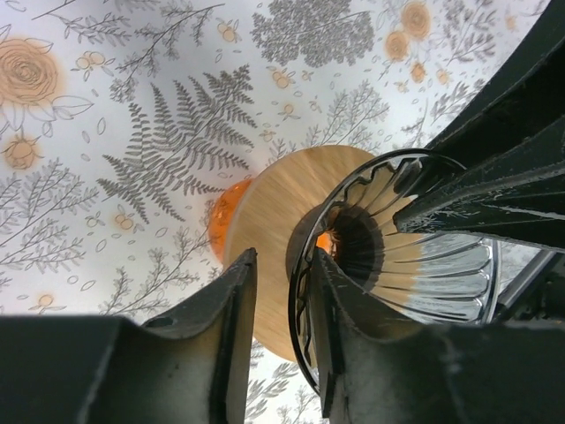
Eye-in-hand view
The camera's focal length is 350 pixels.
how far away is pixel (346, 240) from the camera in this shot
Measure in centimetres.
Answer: 20.3 cm
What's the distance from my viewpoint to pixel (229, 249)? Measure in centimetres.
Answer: 16.3 cm
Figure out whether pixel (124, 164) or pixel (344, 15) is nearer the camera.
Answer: pixel (124, 164)
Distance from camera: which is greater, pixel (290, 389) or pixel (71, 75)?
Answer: pixel (290, 389)
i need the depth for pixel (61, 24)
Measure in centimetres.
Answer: 24.3 cm
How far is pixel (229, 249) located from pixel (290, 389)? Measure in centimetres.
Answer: 24.2 cm
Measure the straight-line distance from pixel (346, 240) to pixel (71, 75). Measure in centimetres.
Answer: 22.8 cm
